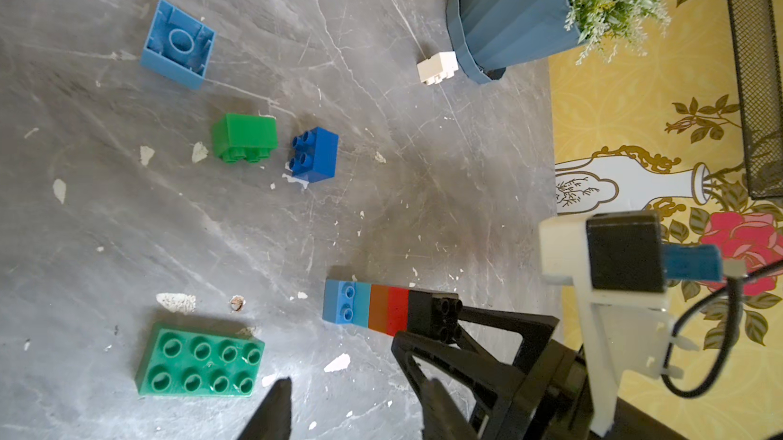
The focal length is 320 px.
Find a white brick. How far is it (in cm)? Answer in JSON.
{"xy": [437, 67], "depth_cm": 34.8}
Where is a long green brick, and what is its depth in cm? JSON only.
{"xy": [200, 359], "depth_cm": 17.8}
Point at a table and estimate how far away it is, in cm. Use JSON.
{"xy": [43, 236], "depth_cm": 15.7}
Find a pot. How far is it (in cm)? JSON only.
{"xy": [510, 6], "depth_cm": 35.7}
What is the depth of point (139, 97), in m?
0.187
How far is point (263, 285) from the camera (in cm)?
23.0
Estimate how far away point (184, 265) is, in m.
0.197
